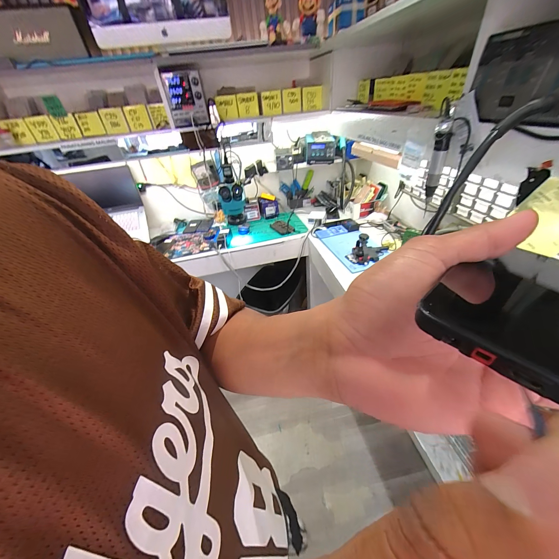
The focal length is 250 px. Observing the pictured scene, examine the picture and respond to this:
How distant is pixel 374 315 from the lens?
0.124 metres

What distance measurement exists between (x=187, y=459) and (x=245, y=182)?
1.339 metres

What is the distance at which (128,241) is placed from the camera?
0.203m

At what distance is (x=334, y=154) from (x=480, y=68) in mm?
879

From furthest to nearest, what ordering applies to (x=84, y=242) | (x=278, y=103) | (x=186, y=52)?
(x=278, y=103)
(x=186, y=52)
(x=84, y=242)

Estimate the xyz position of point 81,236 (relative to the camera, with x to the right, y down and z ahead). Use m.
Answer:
(-0.144, -0.032, 0.181)

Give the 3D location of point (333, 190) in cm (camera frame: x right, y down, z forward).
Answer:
(34.6, -57.4, 161.4)

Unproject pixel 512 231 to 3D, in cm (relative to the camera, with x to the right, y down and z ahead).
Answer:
(12.6, -2.6, 13.5)

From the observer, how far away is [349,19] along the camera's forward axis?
3.308ft

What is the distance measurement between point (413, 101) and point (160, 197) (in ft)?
4.150

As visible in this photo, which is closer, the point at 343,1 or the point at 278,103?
the point at 343,1

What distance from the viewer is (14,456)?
0.110 meters

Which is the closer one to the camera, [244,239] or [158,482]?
[158,482]

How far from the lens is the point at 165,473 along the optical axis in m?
0.158

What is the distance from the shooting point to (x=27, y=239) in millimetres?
155

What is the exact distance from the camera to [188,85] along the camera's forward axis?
2.973ft

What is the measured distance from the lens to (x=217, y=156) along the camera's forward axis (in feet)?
4.306

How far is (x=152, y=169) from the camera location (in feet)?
4.212

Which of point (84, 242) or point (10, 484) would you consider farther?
point (84, 242)

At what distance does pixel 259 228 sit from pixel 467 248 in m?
1.327

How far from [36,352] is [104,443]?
0.061 metres

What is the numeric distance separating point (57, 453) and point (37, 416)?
0.020 m

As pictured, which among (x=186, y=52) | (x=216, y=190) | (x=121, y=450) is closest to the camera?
(x=121, y=450)
